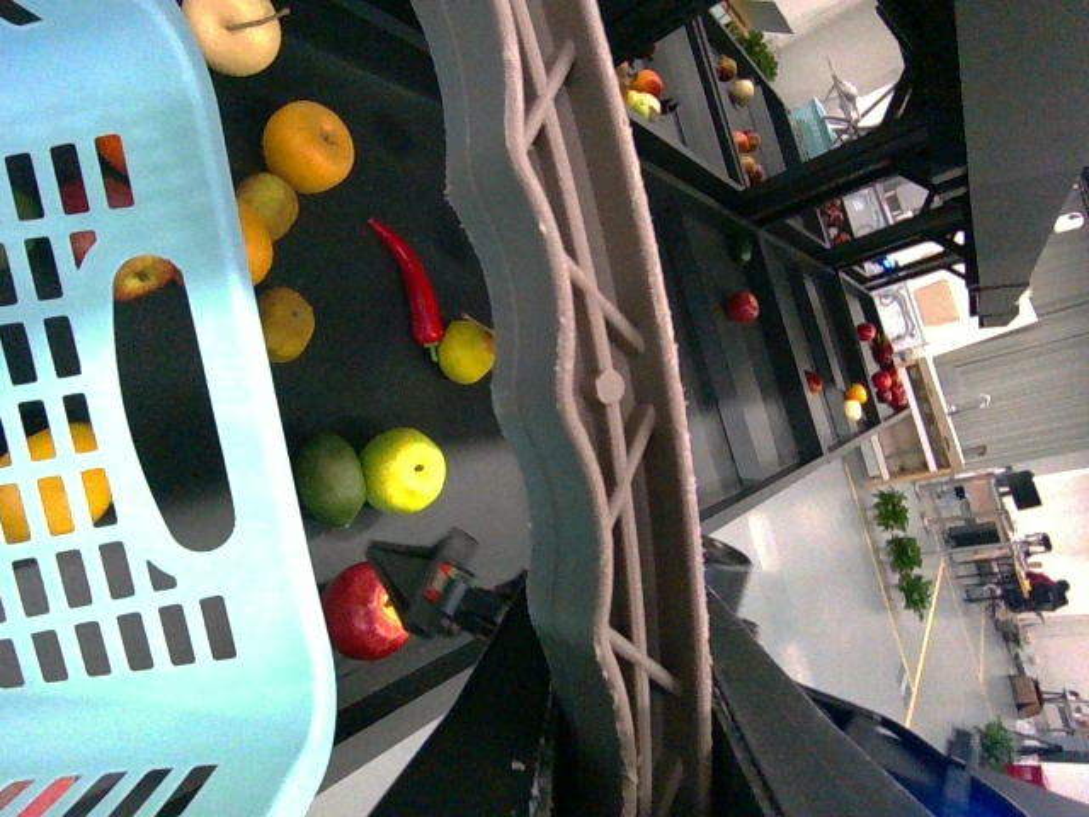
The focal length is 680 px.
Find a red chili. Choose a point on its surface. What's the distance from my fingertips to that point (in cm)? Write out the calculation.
Where the fingertips would meet: pixel (603, 558), depth ≈ 10.2 cm
Red chili: pixel (410, 281), depth ≈ 71.3 cm
Forward = object depth − fingertip depth = 71.3 − 10.2 = 61.1 cm
Right of the fingertips ≈ -14.8 cm
Down from the fingertips ≈ -16.2 cm
Total distance = √(forward² + right² + down²) = √(61.1² + (-14.8)² + (-16.2)²) = 64.9 cm
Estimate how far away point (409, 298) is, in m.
0.718
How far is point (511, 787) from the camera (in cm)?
5.7
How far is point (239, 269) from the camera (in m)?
0.243
